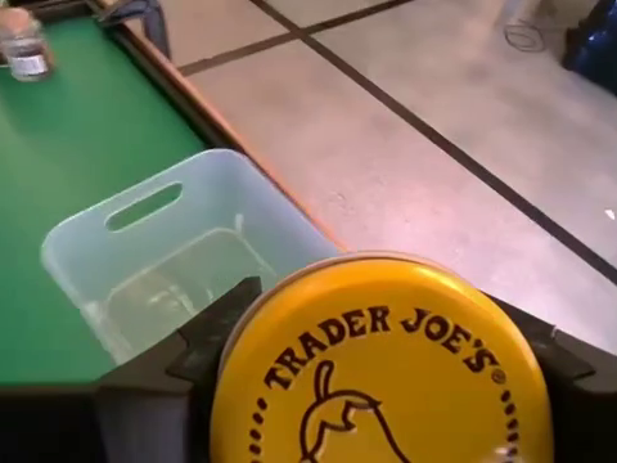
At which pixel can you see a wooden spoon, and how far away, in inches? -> Wooden spoon not visible
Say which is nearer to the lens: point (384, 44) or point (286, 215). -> Point (286, 215)
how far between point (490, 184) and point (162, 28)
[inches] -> 58.7in
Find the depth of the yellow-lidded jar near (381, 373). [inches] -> 2.2in
